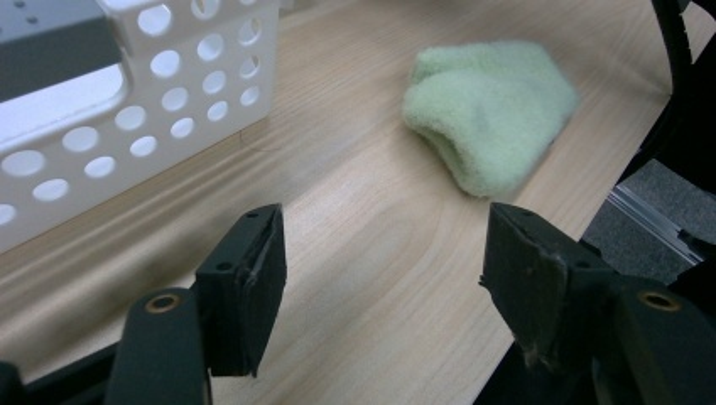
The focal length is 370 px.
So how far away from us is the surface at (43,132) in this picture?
The camera is 9.7 cm from the surface at (43,132).

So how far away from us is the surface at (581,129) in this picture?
The camera is 22.0 cm from the surface at (581,129).

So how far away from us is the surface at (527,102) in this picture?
The camera is 18.6 cm from the surface at (527,102).

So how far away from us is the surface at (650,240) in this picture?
The camera is 105.6 cm from the surface at (650,240).

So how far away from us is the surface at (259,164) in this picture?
The camera is 16.0 cm from the surface at (259,164).

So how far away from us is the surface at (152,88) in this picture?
The camera is 11.1 cm from the surface at (152,88).

